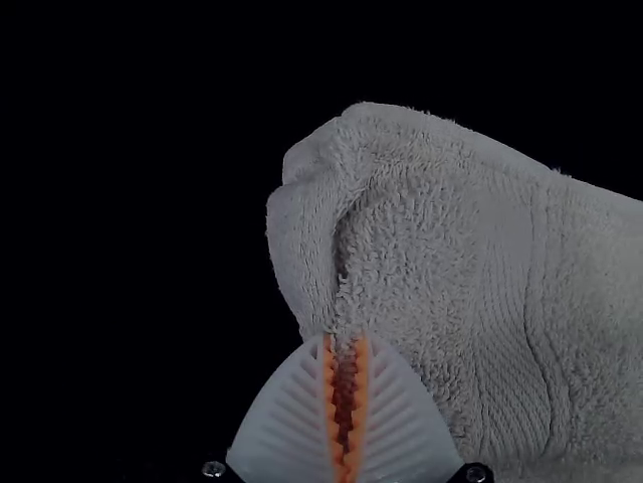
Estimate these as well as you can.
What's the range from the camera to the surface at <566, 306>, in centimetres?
16.0 cm
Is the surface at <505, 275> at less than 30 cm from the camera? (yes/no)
Yes
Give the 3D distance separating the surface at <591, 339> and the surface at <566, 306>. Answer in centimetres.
1.4 cm
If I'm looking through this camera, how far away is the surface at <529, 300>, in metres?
0.159 m
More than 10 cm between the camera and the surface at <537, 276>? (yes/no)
Yes
